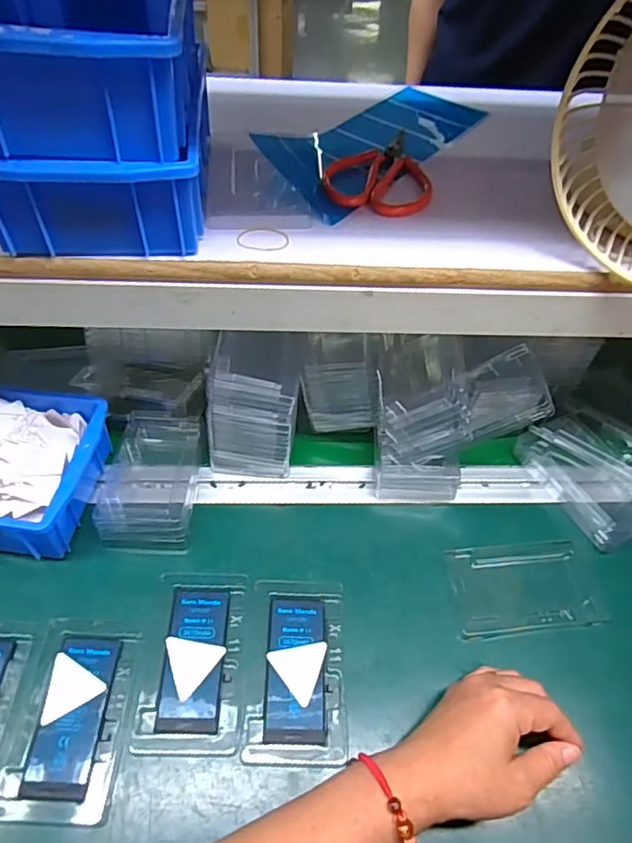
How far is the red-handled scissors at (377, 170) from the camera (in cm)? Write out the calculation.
Edge pixels: (334, 204), (421, 167)
Actual span across the line of sight ≈ 7.6 cm
Span in the image = sqrt((421 - 334)^2 + (204 - 167)^2) = 95 px
Focal length ≈ 550 px
Distance = focal length * actual span / span in the image = 550 * 7.6 / 95 = 44.0 cm
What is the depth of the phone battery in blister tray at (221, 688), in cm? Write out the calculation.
Edge pixels: (194, 574), (187, 757)
Actual span across the line of sight ≈ 13.8 cm
Span in the image = sqrt((194 - 187)^2 + (757 - 574)^2) = 183 px
Distance = focal length * actual span / span in the image = 550 * 13.8 / 183 = 41.5 cm
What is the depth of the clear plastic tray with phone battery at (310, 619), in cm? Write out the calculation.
Edge pixels: (302, 581), (293, 767)
Actual span across the line of sight ≈ 14.1 cm
Span in the image = sqrt((302 - 293)^2 + (767 - 581)^2) = 186 px
Distance = focal length * actual span / span in the image = 550 * 14.1 / 186 = 41.7 cm
